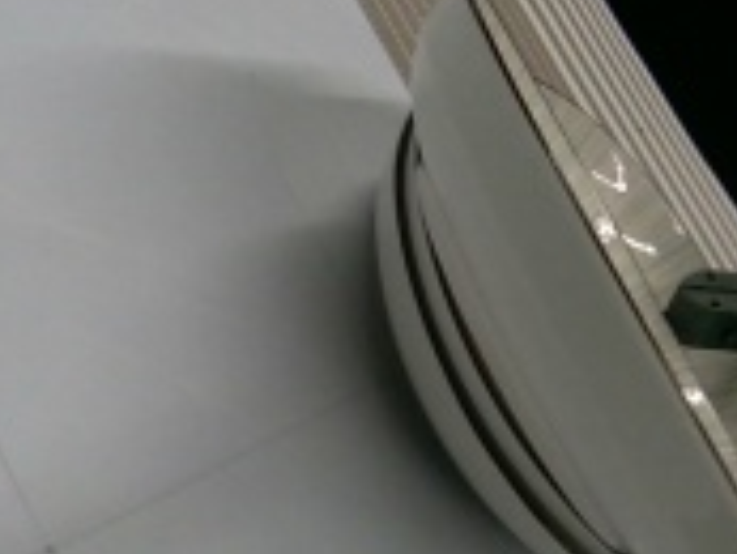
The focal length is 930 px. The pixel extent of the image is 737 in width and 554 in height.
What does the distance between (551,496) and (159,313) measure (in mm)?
100

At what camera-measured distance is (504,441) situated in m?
0.217

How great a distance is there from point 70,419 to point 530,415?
3.87 inches

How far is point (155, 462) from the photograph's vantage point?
186 mm

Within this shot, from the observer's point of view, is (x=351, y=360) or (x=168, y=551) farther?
(x=351, y=360)

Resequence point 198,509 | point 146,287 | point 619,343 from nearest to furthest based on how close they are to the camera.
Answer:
point 619,343, point 198,509, point 146,287

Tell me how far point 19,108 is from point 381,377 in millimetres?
116

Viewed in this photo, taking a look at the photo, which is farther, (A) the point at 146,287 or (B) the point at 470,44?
(A) the point at 146,287

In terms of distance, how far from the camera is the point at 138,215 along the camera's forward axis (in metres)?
0.218

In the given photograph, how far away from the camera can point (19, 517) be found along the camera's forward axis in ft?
0.518

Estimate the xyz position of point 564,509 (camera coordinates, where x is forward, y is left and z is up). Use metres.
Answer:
(0.214, -0.045, -0.054)

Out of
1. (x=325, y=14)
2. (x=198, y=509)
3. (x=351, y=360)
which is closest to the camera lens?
(x=198, y=509)

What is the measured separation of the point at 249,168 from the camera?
259 millimetres

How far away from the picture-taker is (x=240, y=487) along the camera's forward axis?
7.83 inches

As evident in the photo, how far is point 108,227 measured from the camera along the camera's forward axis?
0.685 feet

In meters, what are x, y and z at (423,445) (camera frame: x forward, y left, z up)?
(0.254, -0.015, -0.047)

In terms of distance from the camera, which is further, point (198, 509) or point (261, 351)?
point (261, 351)

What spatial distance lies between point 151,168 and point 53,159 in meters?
0.028

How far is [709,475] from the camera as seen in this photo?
0.163 m

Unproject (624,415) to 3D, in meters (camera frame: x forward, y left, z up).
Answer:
(0.172, -0.047, -0.026)

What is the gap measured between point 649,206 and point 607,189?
0.059 feet

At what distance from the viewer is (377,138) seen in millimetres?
319

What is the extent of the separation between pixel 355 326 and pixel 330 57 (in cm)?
10.8
